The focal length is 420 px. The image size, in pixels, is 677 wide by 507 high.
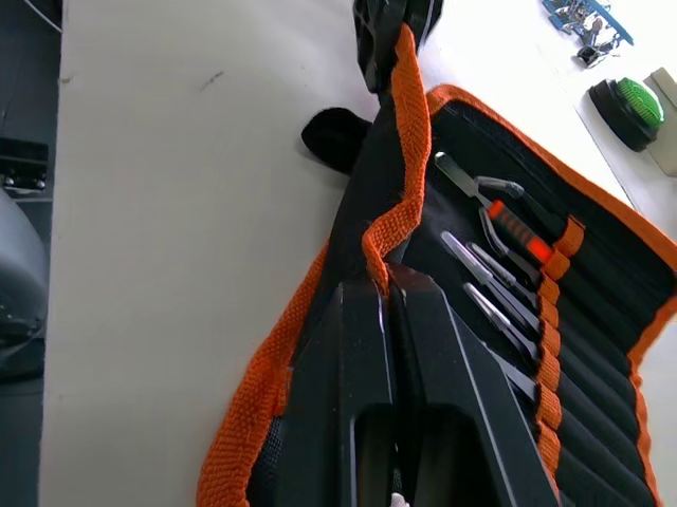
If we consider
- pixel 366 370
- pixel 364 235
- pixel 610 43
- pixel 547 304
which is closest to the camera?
pixel 366 370

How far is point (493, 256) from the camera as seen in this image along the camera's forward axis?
7.01 inches

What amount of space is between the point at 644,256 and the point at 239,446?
20.5 cm

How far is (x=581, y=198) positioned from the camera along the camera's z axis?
200 millimetres

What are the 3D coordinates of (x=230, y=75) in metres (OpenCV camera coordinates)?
(-0.041, -0.067, 0.159)

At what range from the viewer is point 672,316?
0.718ft

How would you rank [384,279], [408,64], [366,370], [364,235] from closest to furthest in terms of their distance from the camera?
[366,370] < [384,279] < [364,235] < [408,64]

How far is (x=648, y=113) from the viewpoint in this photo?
1.322ft

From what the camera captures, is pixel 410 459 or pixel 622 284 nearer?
pixel 410 459

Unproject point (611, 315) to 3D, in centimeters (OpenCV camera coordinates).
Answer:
(13.8, 3.2, 20.6)

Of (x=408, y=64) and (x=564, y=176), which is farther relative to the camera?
(x=564, y=176)

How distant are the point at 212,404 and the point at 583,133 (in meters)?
0.383

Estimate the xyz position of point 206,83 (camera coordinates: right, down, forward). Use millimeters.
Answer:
(-48, -61, 152)

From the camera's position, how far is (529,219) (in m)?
0.193

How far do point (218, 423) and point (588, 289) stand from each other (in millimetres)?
185

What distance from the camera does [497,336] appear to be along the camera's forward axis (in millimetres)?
163

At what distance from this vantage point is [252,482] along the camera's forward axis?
0.090 metres

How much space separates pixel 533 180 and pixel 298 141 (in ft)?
0.387

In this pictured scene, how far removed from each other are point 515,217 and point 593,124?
10.96 inches

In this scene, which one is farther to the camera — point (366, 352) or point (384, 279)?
point (384, 279)

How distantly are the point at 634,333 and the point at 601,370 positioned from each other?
37 millimetres

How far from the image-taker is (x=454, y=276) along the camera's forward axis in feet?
0.534

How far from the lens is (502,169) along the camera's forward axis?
0.194 meters
